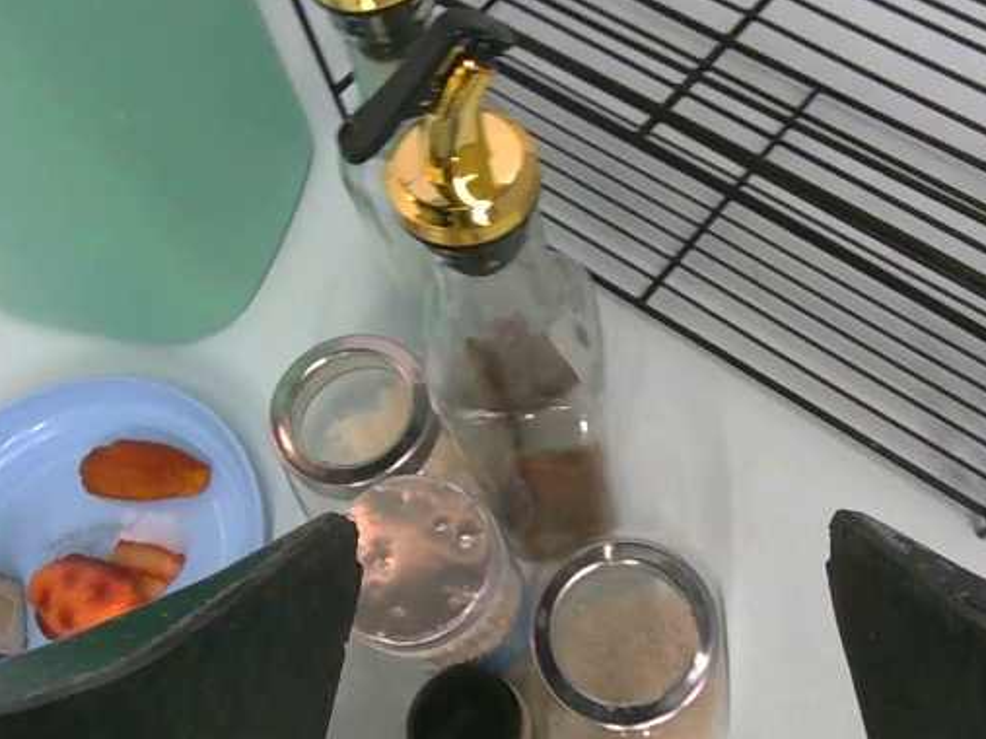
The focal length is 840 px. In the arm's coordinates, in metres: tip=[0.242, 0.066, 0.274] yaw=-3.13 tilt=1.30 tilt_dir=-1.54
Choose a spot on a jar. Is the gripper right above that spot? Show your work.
Jar: pixel (631, 609)
Where the gripper would land: (628, 664)
Gap right in the picture ≈ 0.001 m
Gap up in the picture ≈ 0.019 m
Picture right, in the arm's axes = (cos(yaw), sin(yaw)) = (cos(-3.13), sin(-3.13)) = (-1.000, -0.012)
Picture up, in the arm's axes = (-sin(yaw), cos(yaw)) = (0.012, -1.000)
Move = gap right * picture right + gap up * picture up = 0.001 * (-1.000, -0.012) + 0.019 * (0.012, -1.000) = (-0.001, -0.019) m
Goal = tip + move = (0.242, 0.066) + (-0.001, -0.019) = (0.241, 0.047) m
Length of the move = sqrt((-0.001)^2 + (-0.019)^2) = 0.019 m
Lined up (within 0.02 m)? 0.019 < 0.02, so yes
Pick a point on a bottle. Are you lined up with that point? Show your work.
Bottle: pixel (516, 337)
Where the gripper would land: (628, 664)
Gap right in the picture ≈ -0.024 m
Gap up in the picture ≈ 0.069 m
Picture right, in the arm's axes = (cos(yaw), sin(yaw)) = (cos(-3.13), sin(-3.13)) = (-1.000, -0.012)
Picture up, in the arm's axes = (-sin(yaw), cos(yaw)) = (0.012, -1.000)
Move = gap right * picture right + gap up * picture up = -0.024 * (-1.000, -0.012) + 0.069 * (0.012, -1.000) = (0.025, -0.069) m
Goal = tip + move = (0.242, 0.066) + (0.025, -0.069) = (0.267, -0.003) m
Length of the move = sqrt(0.025^2 + (-0.069)^2) = 0.073 m
Lined up (within 0.02 m)? 0.073 >= 0.02, so no
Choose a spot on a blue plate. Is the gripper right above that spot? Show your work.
Blue plate: pixel (0, 512)
Where the gripper would land: (628, 664)
Gap right in the picture ≈ -0.333 m
Gap up in the picture ≈ 0.095 m
Picture right, in the arm's axes = (cos(yaw), sin(yaw)) = (cos(-3.13), sin(-3.13)) = (-1.000, -0.012)
Picture up, in the arm's axes = (-sin(yaw), cos(yaw)) = (0.012, -1.000)
Move = gap right * picture right + gap up * picture up = -0.333 * (-1.000, -0.012) + 0.095 * (0.012, -1.000) = (0.334, -0.091) m
Goal = tip + move = (0.242, 0.066) + (0.334, -0.091) = (0.576, -0.025) m
Length of the move = sqrt(0.334^2 + (-0.091)^2) = 0.346 m
Lined up (within 0.02 m)? 0.346 >= 0.02, so no
